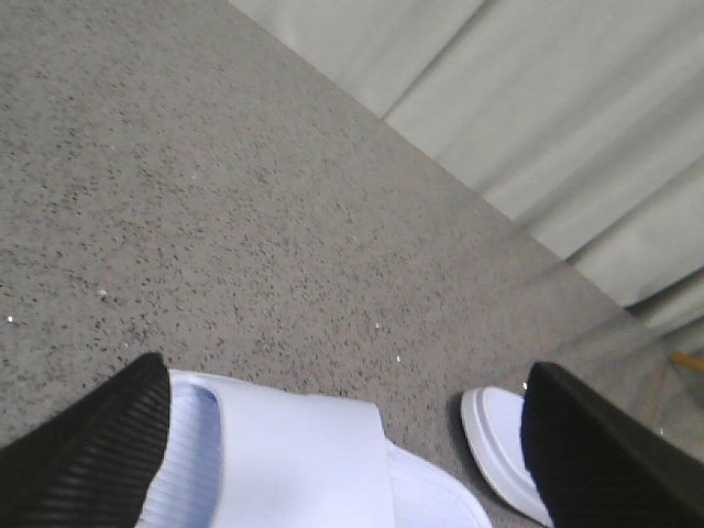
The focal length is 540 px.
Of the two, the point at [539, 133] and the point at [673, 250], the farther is the point at [673, 250].
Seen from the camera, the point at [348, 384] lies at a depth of 13in.
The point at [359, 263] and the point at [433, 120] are 11in apart.
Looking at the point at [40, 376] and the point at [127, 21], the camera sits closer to the point at [40, 376].
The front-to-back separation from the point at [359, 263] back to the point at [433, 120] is 9in.
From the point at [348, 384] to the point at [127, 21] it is 12in.
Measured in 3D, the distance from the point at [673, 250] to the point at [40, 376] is 35in.
